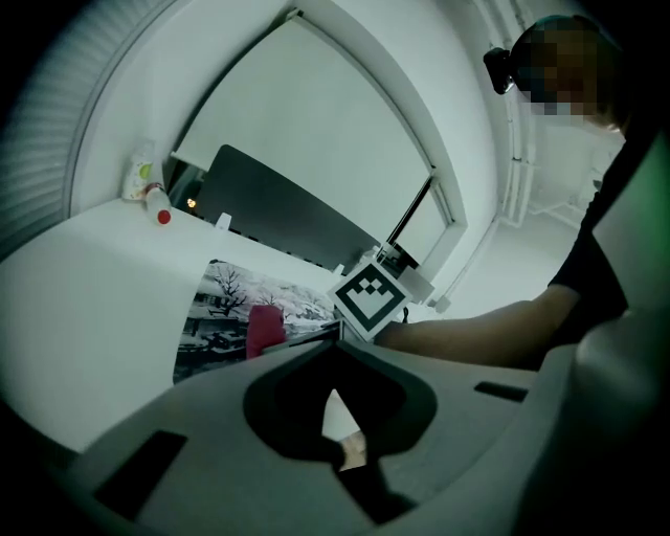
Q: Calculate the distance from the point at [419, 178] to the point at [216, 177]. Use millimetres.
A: Roughly 1197 millimetres in a straight line.
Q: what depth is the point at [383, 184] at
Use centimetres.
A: I'd say 87.2 centimetres.
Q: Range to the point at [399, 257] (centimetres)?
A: That's 164.9 centimetres.
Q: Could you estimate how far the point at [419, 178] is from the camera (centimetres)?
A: About 97.7 centimetres from the camera.
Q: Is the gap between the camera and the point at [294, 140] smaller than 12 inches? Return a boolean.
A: false
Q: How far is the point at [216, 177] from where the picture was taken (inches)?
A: Depth: 14.5 inches.
